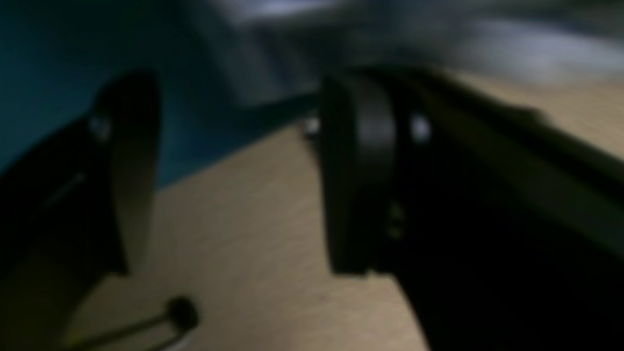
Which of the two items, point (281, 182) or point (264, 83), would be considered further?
point (281, 182)

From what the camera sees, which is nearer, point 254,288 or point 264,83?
point 264,83

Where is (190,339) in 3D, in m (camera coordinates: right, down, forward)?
(-0.291, 0.386, 1.126)

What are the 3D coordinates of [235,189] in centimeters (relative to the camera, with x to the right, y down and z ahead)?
(-16.3, 2.8, 99.5)

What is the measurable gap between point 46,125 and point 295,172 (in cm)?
81.6

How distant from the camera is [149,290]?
1.08 m

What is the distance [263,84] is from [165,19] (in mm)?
39

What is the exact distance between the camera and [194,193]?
39.36 inches

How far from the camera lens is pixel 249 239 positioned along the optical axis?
103.3 centimetres

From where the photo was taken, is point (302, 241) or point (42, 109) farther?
point (302, 241)

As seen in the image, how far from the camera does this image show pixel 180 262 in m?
1.06

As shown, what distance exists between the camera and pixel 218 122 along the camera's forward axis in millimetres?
162

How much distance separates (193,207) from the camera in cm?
101.1

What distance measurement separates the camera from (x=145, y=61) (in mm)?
155

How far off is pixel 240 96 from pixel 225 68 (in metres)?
0.01

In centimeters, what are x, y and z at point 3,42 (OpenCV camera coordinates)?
(-11.0, -4.7, 15.5)

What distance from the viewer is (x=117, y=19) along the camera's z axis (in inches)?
5.91

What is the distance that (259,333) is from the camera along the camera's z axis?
43.76 inches

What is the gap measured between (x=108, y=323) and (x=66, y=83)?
3.650 feet

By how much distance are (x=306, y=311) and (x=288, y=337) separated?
0.273ft

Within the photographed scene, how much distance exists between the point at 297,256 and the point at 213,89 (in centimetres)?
90.8
